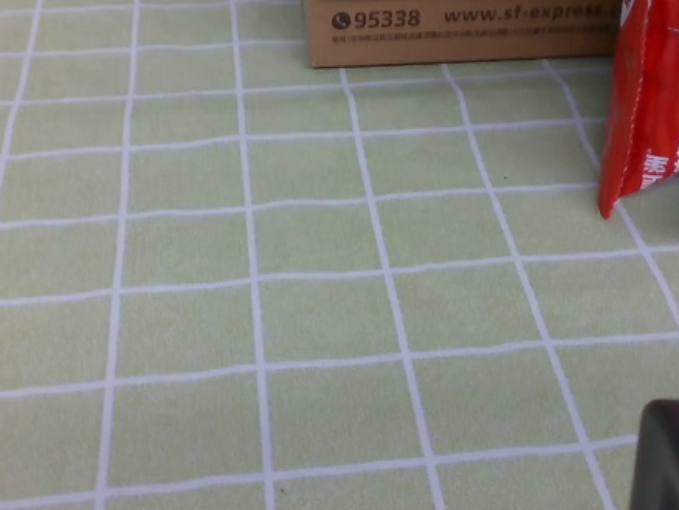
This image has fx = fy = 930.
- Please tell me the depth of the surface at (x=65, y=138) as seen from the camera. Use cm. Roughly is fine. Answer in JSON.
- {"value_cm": 39}
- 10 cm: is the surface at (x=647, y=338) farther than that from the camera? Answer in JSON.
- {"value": true}
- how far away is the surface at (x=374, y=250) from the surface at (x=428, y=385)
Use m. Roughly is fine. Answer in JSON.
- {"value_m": 0.06}
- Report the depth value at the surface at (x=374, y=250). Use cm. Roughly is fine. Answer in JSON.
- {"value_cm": 35}
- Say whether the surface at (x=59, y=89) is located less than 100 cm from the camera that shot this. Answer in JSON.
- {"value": true}
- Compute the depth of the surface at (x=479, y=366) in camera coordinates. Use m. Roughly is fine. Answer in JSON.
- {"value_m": 0.31}
